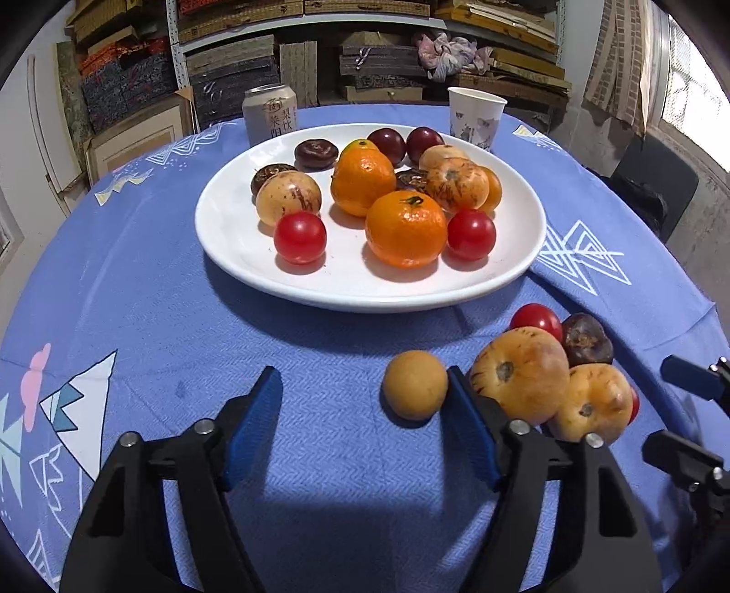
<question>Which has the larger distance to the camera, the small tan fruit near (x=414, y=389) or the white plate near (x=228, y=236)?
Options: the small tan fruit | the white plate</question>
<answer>the white plate</answer>
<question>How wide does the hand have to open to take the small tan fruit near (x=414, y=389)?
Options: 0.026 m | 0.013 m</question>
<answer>0.026 m</answer>
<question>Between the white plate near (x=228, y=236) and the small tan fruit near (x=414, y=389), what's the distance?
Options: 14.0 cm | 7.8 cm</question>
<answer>14.0 cm</answer>
